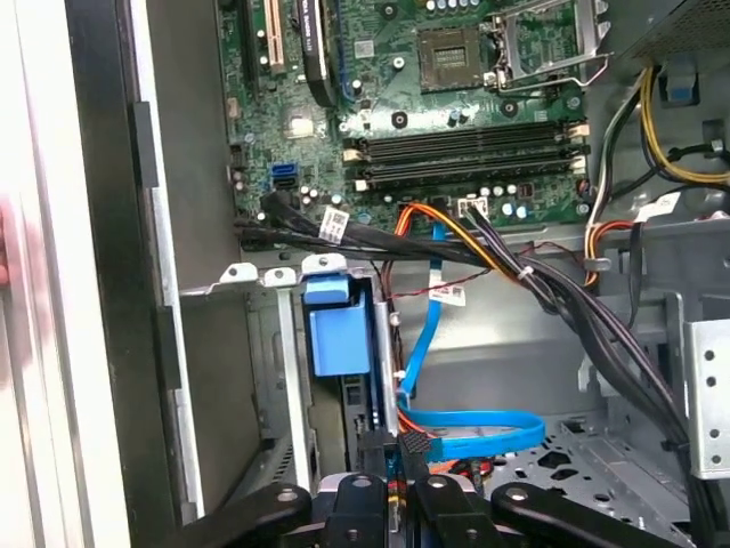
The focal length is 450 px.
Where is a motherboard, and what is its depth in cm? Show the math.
Location: (368, 107)
Endpoints: (226, 114), (583, 114)
Size in pixels = 583 - 226 = 357 px
Physical size ≈ 24.3 cm
Distance = focal length × physical size / size in pixels = 450 × 24.3 / 357 = 30.6 cm
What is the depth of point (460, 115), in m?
0.31
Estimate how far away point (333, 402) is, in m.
0.18
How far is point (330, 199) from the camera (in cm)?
31.3
